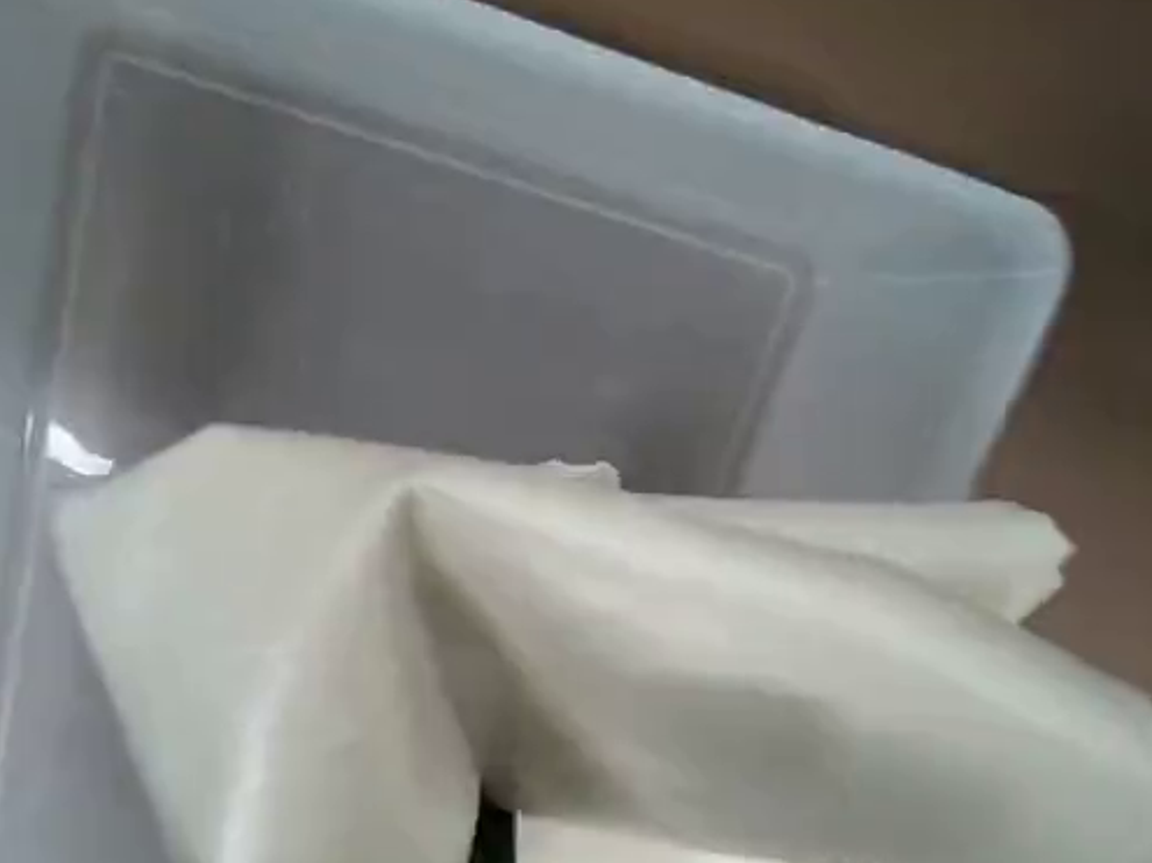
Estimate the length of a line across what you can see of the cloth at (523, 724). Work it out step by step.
Real size ≈ 13.4 cm
Edge pixels: (150, 789), (1031, 637)
Size in the image = √((1031 - 150)² + (789 - 637)²) = 894 px
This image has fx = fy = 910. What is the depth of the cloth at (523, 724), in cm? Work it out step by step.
Depth = focal length × real size / size in the image = 910 × 13.4 / 894 = 13.6 cm
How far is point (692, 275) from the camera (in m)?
0.277
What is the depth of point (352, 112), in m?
0.256
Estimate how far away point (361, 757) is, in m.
0.131
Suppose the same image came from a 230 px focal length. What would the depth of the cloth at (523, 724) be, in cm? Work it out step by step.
Depth = focal length × real size / size in the image = 230 × 13.4 / 894 = 3.4 cm
